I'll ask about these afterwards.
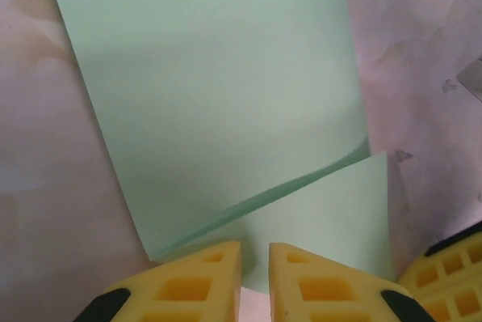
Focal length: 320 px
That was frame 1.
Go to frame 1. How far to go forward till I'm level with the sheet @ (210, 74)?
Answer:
2.7 cm
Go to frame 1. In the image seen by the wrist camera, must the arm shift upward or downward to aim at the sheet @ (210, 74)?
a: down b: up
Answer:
b
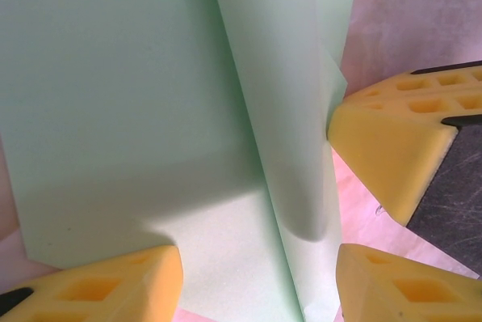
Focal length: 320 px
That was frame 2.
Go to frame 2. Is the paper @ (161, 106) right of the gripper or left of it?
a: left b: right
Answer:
a
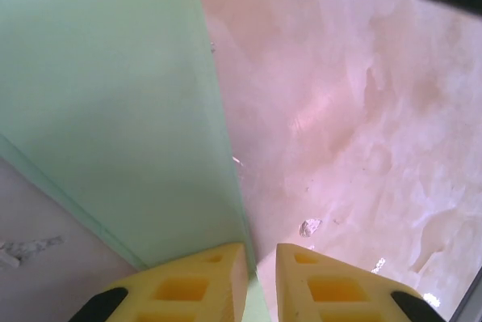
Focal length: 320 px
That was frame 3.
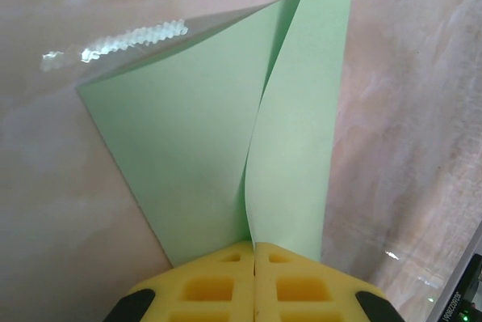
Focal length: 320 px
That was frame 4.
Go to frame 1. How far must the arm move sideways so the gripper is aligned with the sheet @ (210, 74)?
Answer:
Left by 1.4 cm
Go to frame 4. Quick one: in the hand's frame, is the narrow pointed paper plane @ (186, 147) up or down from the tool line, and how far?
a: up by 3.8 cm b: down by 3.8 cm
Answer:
a
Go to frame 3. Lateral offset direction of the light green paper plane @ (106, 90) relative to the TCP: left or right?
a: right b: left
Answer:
b
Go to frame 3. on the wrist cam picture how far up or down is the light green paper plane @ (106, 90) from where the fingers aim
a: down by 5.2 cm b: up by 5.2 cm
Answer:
b
